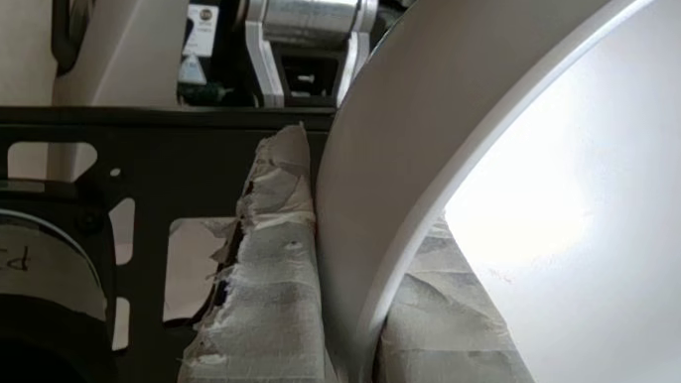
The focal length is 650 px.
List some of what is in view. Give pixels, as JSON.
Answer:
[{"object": "dish", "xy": [633, 152]}]

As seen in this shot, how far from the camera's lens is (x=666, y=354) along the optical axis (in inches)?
8.09

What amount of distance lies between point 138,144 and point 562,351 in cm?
17.3

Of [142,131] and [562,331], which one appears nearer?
[562,331]

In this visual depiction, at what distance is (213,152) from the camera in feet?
0.892

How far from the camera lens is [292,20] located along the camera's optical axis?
2.509 feet

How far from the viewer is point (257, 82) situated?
77.8cm

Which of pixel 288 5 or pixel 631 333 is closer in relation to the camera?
pixel 631 333

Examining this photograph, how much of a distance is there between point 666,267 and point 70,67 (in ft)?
2.095

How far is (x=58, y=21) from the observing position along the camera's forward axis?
66.6cm

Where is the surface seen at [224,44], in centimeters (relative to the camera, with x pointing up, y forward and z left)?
(17.7, 76.4, 14.1)

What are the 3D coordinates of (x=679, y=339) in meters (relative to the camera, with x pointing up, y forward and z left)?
(-0.045, 0.205, -0.102)

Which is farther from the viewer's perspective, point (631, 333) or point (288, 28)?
point (288, 28)

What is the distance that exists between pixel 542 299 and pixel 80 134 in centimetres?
18.1

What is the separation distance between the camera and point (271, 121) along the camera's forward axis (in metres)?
0.287

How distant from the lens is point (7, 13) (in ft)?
2.696

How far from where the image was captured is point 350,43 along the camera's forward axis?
806 mm

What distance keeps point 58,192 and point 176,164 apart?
0.161 feet
